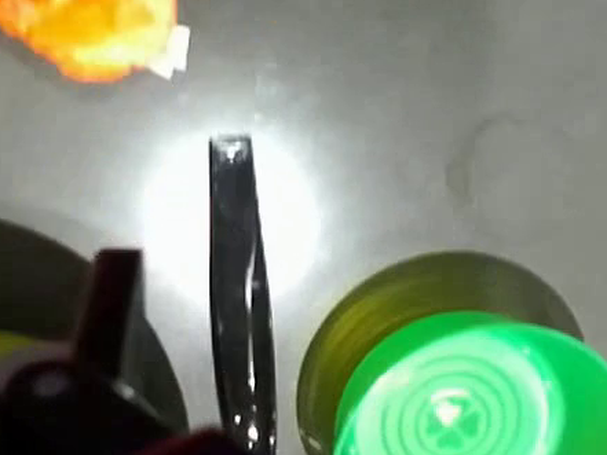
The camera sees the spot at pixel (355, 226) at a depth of 0.399 metres.
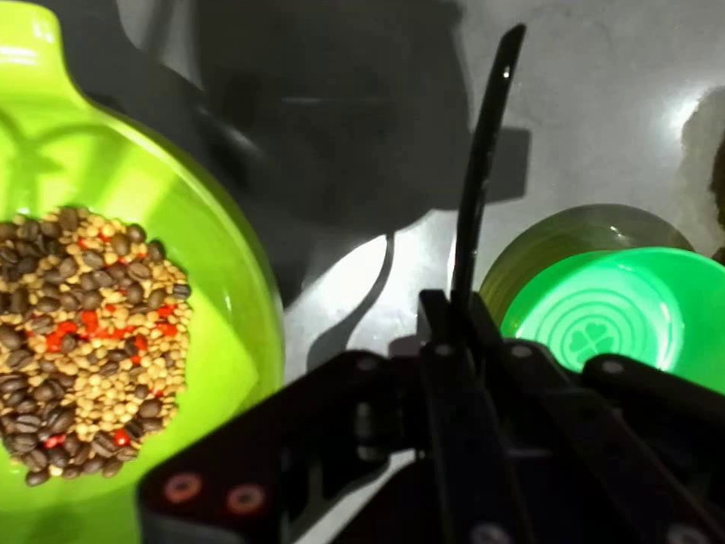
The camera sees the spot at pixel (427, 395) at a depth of 0.104 metres.
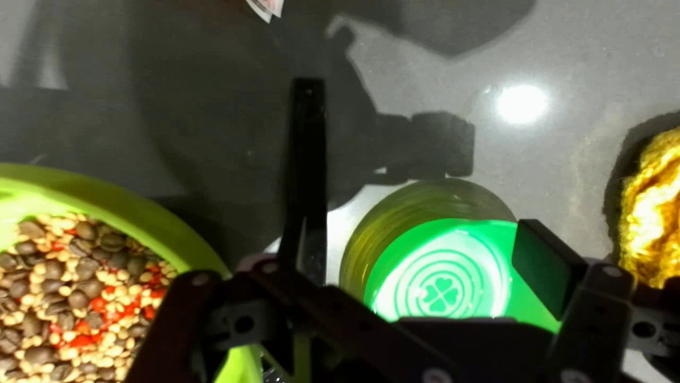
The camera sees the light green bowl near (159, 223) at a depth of 0.155 metres.
